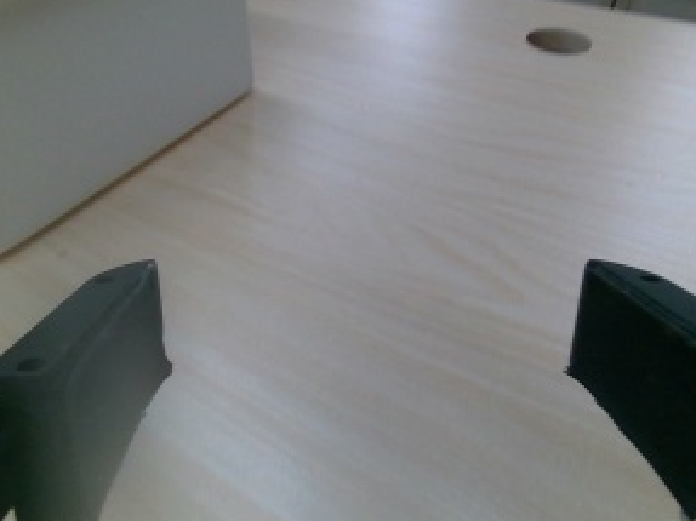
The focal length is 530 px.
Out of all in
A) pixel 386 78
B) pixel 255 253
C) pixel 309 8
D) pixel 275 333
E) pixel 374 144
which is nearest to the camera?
pixel 275 333

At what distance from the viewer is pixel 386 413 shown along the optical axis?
0.20 meters

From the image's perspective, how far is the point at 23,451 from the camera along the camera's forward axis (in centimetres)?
6.4

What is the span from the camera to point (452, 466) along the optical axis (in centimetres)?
18.5

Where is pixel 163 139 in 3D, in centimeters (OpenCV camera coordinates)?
(-11.0, -7.3, 30.8)

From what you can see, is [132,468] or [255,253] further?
[255,253]

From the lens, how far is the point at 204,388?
0.674 ft

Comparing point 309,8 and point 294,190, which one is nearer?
point 294,190

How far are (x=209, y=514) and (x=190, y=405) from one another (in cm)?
4.2

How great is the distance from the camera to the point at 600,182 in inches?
11.49

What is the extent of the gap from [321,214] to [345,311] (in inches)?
2.56

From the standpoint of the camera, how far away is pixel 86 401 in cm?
6.8

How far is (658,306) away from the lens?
0.268 ft

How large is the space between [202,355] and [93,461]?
0.490 feet

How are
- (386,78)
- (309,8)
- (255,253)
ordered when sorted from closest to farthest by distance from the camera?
1. (255,253)
2. (386,78)
3. (309,8)

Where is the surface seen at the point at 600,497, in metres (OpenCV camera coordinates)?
(0.083, 0.079, 0.178)

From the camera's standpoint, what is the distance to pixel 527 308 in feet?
0.77

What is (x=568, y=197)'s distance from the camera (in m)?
0.28

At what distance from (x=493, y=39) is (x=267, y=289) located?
0.29 m

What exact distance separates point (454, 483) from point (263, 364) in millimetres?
85

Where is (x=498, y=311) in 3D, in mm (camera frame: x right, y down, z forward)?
(65, 22, 232)

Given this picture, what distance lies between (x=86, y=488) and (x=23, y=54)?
8.71 inches

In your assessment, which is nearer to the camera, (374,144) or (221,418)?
(221,418)
